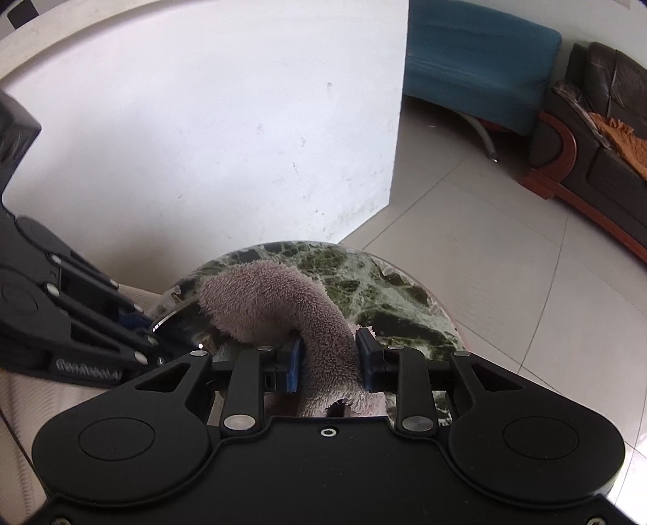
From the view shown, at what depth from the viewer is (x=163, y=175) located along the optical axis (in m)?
0.412

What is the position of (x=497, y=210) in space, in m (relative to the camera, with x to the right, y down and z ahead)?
(0.689, -0.221, 1.080)

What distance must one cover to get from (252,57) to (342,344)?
1.583ft

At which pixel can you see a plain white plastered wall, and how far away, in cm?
(222,133), 45.4 cm

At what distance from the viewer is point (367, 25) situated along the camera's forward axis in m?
0.514

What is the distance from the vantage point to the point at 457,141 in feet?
4.760

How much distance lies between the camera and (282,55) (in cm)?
43.4

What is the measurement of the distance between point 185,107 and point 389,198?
821 millimetres

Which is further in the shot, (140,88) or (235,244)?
(235,244)

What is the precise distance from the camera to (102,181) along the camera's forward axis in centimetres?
33.2

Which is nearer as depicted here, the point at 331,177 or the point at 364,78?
the point at 364,78

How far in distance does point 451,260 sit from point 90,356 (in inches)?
37.95

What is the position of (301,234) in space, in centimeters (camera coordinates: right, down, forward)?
(-7.1, -8.1, 78.7)

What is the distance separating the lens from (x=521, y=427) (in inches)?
1.88

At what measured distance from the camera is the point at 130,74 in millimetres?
275

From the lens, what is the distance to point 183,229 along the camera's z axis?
0.501 m

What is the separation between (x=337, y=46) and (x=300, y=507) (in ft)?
2.223

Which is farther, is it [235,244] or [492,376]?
[235,244]
